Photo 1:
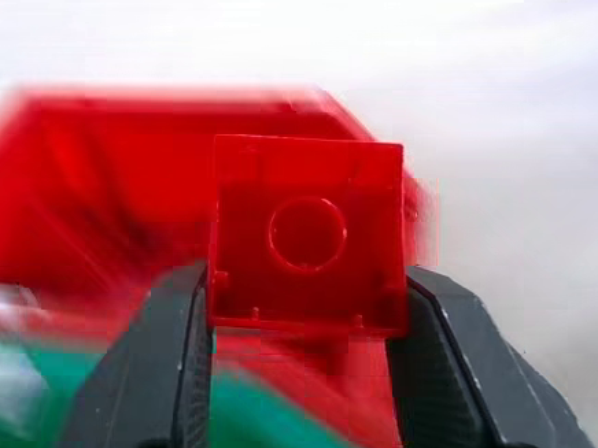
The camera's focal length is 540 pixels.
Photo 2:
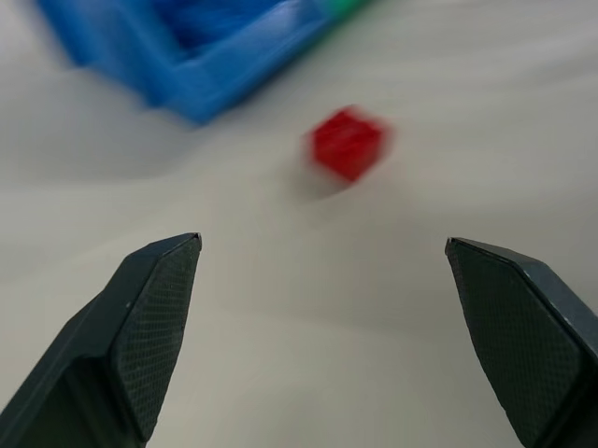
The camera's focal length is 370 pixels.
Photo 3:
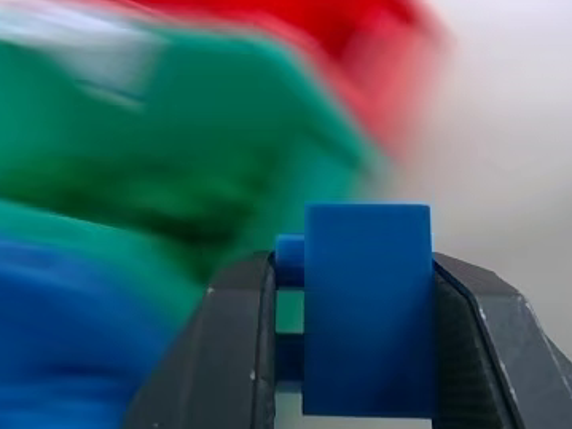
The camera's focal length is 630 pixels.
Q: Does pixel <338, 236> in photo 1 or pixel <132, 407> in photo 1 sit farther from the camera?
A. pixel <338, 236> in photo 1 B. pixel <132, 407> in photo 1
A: A.
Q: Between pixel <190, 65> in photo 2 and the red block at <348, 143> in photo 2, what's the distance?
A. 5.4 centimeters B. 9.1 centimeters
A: B.
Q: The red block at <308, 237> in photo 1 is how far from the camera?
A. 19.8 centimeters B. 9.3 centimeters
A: B.
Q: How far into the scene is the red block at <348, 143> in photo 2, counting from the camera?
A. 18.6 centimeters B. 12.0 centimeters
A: A.
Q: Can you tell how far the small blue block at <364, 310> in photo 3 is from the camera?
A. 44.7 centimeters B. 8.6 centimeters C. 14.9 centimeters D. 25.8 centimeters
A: B.
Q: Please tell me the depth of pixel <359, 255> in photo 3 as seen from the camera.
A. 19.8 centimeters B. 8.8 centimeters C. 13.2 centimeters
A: B.
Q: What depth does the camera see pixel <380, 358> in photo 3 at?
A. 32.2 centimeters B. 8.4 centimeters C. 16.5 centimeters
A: B.
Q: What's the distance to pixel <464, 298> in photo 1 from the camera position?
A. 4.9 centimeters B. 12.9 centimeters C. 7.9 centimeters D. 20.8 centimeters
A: C.
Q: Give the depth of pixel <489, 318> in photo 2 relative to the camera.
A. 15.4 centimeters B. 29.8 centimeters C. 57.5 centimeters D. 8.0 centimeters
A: D.
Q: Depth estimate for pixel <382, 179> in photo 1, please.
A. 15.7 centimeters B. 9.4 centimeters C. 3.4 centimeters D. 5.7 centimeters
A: B.
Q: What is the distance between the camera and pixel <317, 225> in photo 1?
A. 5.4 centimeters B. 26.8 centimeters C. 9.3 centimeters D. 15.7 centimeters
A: C.
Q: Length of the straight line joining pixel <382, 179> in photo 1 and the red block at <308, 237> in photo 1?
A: 1.6 centimeters.
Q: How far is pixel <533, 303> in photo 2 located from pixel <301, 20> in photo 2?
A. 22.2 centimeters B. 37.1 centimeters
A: A.
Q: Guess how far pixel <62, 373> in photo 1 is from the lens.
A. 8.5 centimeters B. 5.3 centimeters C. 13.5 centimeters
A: C.
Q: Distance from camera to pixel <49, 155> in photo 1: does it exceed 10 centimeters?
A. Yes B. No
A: A.
